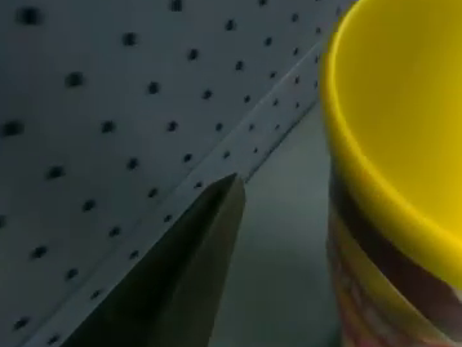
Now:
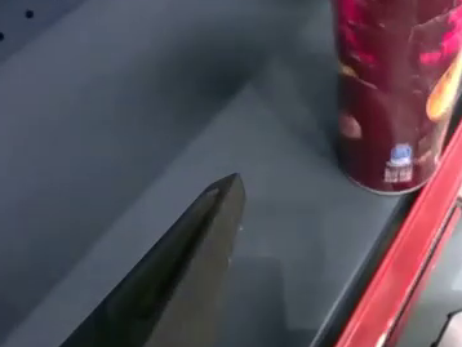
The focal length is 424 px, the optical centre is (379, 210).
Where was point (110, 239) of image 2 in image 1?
out of view
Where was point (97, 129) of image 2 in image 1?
out of view
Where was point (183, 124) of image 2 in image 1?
out of view
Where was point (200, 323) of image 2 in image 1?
on the gripper
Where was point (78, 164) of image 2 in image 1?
out of view
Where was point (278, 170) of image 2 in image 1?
out of view
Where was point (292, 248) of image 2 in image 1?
out of view
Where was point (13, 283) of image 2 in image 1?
out of view
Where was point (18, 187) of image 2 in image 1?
out of view
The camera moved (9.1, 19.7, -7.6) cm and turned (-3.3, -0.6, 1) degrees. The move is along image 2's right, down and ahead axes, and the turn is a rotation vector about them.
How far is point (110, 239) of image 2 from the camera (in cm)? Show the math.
Match in image 1: out of view, so can't triangulate
Depth ≈ 23.9 cm
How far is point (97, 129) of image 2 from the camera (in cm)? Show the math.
Match in image 1: out of view, so can't triangulate
Depth ≈ 27.1 cm
